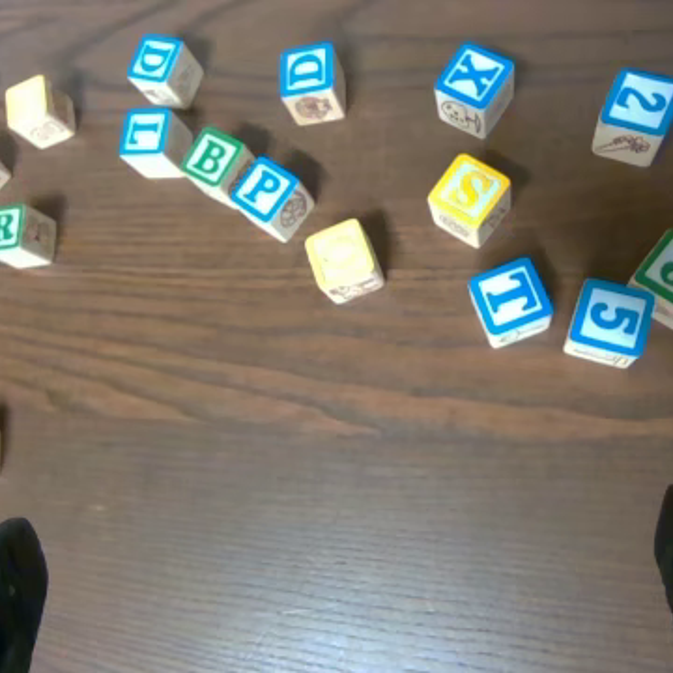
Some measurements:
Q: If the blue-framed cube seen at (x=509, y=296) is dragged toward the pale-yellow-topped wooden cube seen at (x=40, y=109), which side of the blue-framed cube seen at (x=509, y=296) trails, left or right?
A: Right
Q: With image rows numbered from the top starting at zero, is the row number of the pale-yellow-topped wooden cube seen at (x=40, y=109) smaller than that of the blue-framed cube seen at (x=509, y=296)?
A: Yes
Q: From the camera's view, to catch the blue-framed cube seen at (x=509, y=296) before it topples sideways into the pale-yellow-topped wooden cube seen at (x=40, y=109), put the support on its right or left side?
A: Left
